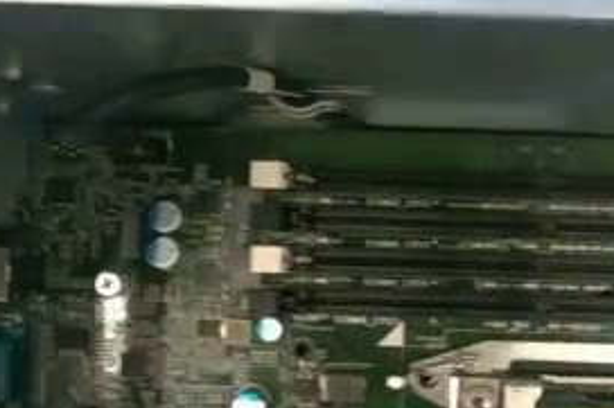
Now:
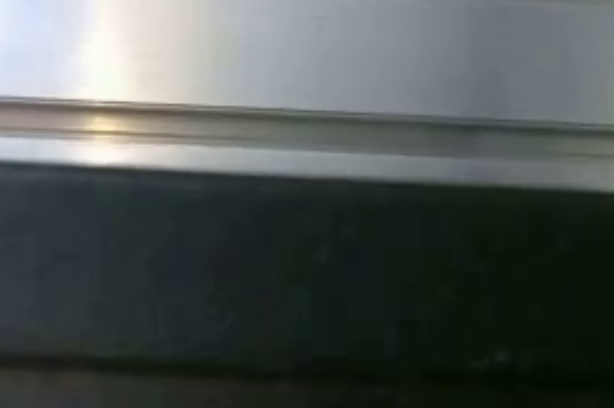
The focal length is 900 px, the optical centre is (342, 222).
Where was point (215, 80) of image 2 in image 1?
out of view
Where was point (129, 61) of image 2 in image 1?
out of view
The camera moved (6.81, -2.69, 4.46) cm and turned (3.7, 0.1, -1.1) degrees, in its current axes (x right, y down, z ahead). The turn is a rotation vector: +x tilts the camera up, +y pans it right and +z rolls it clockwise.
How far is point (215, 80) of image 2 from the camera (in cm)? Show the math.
Same point in image 1: out of view, so can't triangulate
Estimated depth: about 21.8 cm
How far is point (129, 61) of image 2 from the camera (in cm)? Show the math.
Same point in image 1: out of view, so can't triangulate
Estimated depth: about 21.8 cm
